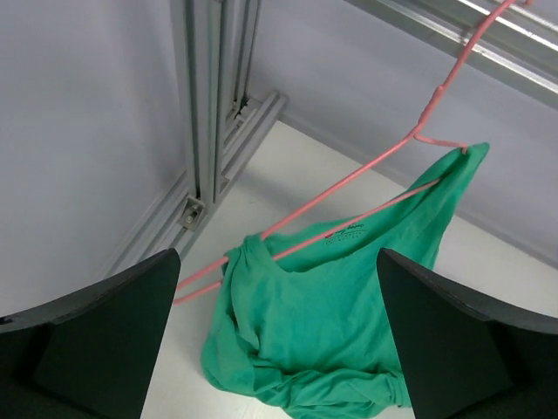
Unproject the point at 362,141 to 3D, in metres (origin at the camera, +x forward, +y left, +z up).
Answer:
(0.760, -0.180, 0.162)

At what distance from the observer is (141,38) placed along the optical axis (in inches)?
14.39

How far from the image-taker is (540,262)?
0.756 meters

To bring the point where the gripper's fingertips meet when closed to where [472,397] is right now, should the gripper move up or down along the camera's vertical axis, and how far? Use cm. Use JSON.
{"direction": "down", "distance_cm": 2.4}

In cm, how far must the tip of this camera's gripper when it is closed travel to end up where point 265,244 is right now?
19.5

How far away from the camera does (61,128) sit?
324 millimetres

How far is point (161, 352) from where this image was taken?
53.5 centimetres

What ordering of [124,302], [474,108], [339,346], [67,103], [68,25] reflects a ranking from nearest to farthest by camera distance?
1. [124,302]
2. [68,25]
3. [67,103]
4. [339,346]
5. [474,108]

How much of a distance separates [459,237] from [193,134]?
0.614m

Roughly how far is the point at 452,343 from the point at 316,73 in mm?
662

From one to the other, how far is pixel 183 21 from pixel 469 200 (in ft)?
2.323

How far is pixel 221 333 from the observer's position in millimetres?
367

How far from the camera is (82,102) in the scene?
0.332m

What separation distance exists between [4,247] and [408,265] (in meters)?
0.383

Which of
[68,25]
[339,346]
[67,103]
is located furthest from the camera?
[339,346]

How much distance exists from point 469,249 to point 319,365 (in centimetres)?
43.2

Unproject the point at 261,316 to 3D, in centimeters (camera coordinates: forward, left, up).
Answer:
(38.9, 2.2, -11.5)

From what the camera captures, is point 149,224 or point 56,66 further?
point 149,224

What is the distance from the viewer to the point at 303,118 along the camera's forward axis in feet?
2.535

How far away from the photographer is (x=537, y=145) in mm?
589

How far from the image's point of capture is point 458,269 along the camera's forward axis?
0.706 m

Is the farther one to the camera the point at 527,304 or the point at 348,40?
the point at 527,304

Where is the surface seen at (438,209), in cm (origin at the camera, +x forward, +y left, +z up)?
(41.6, -19.1, 0.7)

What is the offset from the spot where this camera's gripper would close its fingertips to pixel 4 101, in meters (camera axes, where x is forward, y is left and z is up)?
(0.105, 0.207, 0.102)

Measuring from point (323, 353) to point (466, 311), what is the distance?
1.615ft

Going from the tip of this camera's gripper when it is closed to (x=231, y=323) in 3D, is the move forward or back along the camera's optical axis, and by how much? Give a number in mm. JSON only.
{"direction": "forward", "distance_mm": 208}

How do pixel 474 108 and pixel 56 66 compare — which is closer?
pixel 56 66
